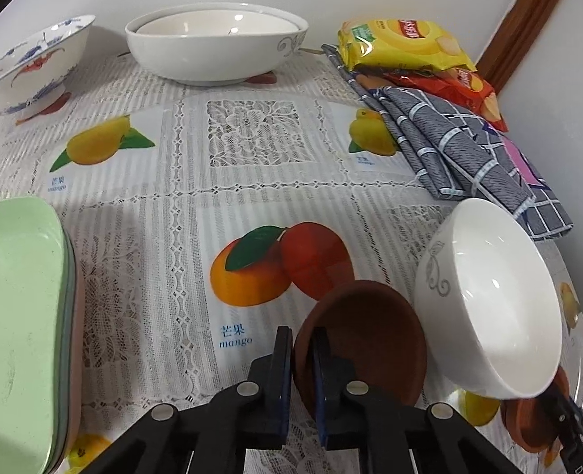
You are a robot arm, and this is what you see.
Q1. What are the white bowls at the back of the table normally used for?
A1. Holding or serving food

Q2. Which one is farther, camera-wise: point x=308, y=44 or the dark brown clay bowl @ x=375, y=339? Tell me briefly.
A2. Looks like point x=308, y=44.

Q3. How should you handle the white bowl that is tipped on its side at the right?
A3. Grip it gently by the rim and keep it steady so it doesn't roll or knock into anything.

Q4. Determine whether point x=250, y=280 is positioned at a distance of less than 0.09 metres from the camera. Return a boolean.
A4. False

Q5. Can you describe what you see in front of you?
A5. I see a table covered with a pale cloth printed with fruit and leaves. There are white bowls at the back and one tipped over on the right, a pale green dish on the left, and a round brown object by my black gripper. A folded dark checked cloth and a shiny yellow and red packet lie towards the back right.

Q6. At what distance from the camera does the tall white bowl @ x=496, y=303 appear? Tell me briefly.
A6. Somewhere near 0.154 metres.

